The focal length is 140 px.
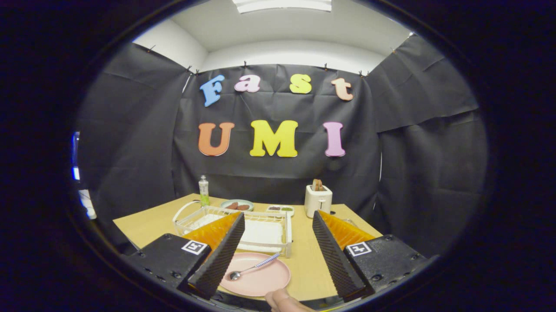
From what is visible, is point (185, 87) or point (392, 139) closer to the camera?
point (392, 139)

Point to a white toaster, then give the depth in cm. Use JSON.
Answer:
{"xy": [318, 200], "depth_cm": 64.5}

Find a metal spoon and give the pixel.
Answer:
(254, 267)

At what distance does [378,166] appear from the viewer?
934mm

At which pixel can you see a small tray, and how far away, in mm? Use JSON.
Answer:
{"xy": [279, 209], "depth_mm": 756}

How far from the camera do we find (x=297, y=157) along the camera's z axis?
3.262 feet

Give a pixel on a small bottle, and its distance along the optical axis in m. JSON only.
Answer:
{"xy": [203, 190], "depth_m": 0.710}

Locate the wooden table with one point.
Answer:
(310, 264)

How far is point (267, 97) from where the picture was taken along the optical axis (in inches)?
39.89

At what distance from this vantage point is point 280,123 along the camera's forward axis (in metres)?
1.007

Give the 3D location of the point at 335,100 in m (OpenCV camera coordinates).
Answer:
(0.444, -0.560, 0.993)

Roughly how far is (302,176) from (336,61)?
1.381 m

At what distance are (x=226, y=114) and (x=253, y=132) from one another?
0.303 m

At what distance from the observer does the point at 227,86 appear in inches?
39.72

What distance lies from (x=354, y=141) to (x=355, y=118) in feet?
0.721

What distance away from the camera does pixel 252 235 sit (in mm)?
444

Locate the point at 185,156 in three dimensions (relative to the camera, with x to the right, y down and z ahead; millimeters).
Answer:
(-789, -28, 946)

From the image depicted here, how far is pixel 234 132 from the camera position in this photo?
3.289ft

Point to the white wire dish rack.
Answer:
(260, 226)

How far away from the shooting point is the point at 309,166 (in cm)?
98.2

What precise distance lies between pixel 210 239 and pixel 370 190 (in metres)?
1.165

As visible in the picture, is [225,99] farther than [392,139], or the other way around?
[225,99]

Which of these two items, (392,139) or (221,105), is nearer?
(392,139)
